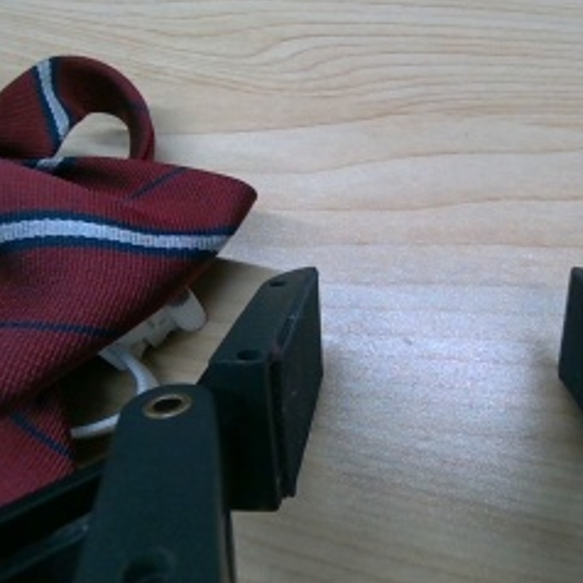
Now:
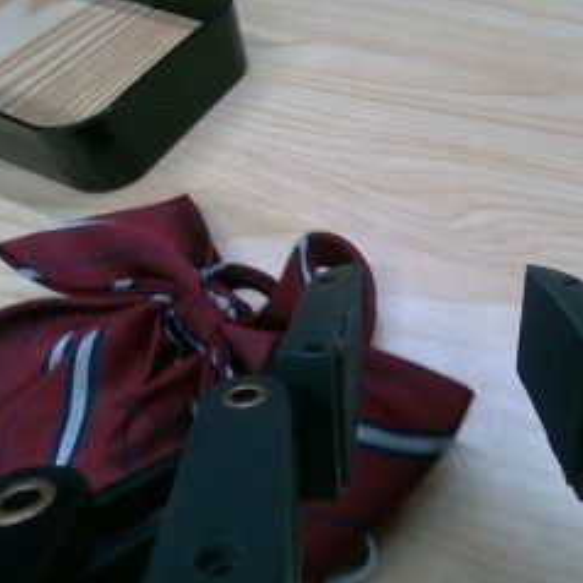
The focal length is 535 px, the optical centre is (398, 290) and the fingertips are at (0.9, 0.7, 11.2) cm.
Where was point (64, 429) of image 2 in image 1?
out of view
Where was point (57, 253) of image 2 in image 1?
out of view
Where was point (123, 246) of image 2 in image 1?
out of view
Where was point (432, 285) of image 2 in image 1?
[231, 119]
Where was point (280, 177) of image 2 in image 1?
[49, 37]
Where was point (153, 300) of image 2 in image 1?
out of view
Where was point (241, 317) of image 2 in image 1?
out of view
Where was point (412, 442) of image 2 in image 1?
[171, 239]
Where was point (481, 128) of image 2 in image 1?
out of view
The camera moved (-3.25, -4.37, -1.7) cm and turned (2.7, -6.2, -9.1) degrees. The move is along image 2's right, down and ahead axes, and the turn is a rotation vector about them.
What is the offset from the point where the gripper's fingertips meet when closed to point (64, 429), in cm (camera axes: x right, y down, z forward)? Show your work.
In image 1: out of view, so can't triangulate
Estimated depth ≈ 12.6 cm
Right of the camera = (x - centre x) · depth / focal length = (64 - 398) · 12.6 / 535 = -7.9 cm
Down from the camera = (y - centre y) · depth / focal length = (429 - 290) · 12.6 / 535 = 3.3 cm
Offset = (right, down, depth) - fingertips = (-7.9, 3.3, 12.6) - (0.9, 0.7, 11.2) = (-8.8, 2.6, 1.4) cm
Between the fingers? no
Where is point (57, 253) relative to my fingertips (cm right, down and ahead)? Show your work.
In image 1: out of view, so can't triangulate
Estimated depth ≈ 14.4 cm
Right of the camera = (x - centre x) · depth / focal length = (57 - 398) · 14.4 / 535 = -9.2 cm
Down from the camera = (y - centre y) · depth / focal length = (253 - 290) · 14.4 / 535 = -1.0 cm
Offset = (right, down, depth) - fingertips = (-9.2, -1.0, 14.4) - (0.9, 0.7, 11.2) = (-10.1, -1.7, 3.2) cm
Between the fingers? no
